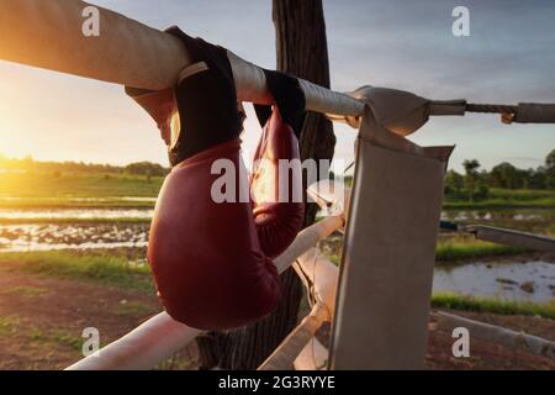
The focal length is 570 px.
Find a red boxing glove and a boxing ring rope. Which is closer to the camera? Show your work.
Red boxing glove: pixel (209, 224), depth: about 56.9 cm
Boxing ring rope: pixel (176, 332), depth: about 76.6 cm
Compare the depths: 56.9 < 76.6
Closer: red boxing glove
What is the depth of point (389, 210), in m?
0.815
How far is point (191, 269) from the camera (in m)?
0.572
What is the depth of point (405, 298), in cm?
82.0
